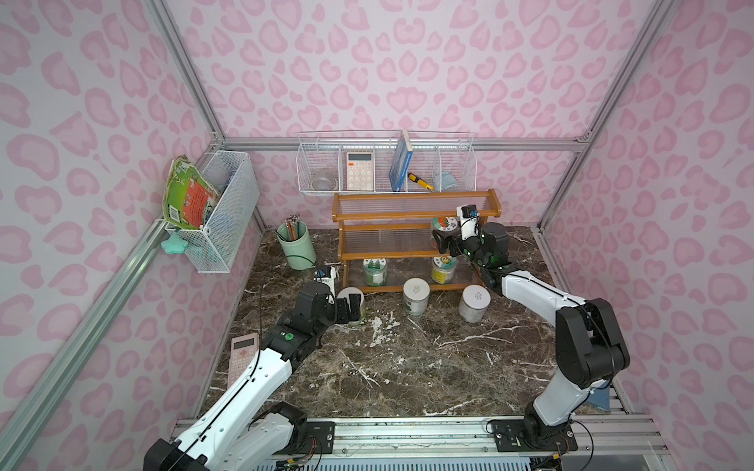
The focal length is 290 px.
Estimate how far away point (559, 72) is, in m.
0.832
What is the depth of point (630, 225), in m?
0.838
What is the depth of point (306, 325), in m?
0.590
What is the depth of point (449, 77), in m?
0.849
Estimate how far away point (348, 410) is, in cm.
79.6
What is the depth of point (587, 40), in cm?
77.5
